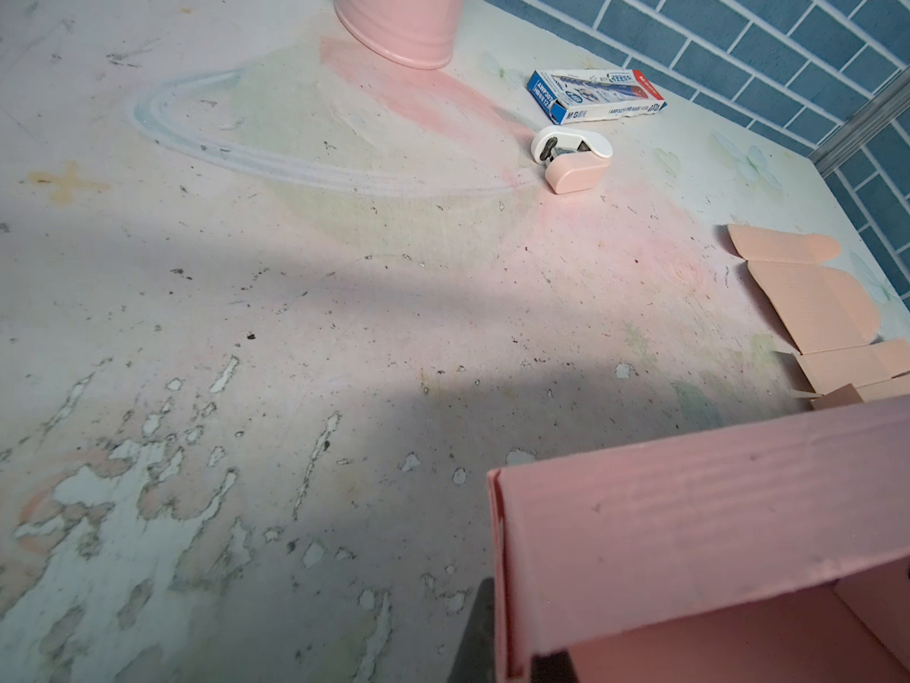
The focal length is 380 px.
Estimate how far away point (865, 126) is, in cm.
62.9
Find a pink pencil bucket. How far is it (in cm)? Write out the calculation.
Position in the image: (406, 29)
Edges: (352, 34), (455, 34)
Apparent size = 455 - 352 = 103 px
Actual size ~ 7.7 cm
Depth = focal length * actual size / apparent size = 380 * 7.7 / 103 = 28.4 cm
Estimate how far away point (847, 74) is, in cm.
57.5
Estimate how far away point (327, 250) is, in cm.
20.4
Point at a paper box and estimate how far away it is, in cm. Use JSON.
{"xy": [849, 499], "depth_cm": 8.3}
